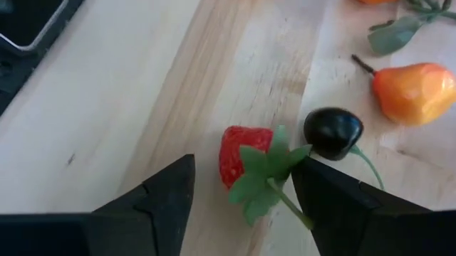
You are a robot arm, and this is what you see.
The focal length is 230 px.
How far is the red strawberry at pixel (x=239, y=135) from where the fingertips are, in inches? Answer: Around 0.7 inches, I'd say.
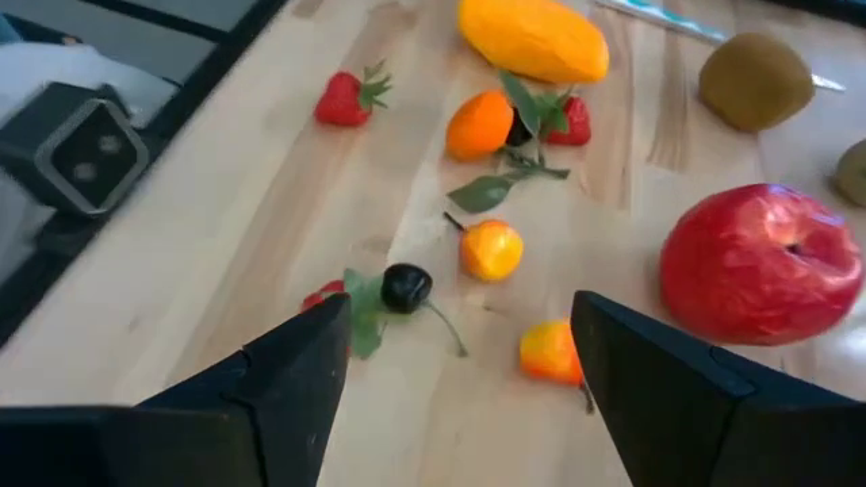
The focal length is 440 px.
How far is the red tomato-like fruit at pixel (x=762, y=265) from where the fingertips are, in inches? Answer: Around 6.0 inches, I'd say.
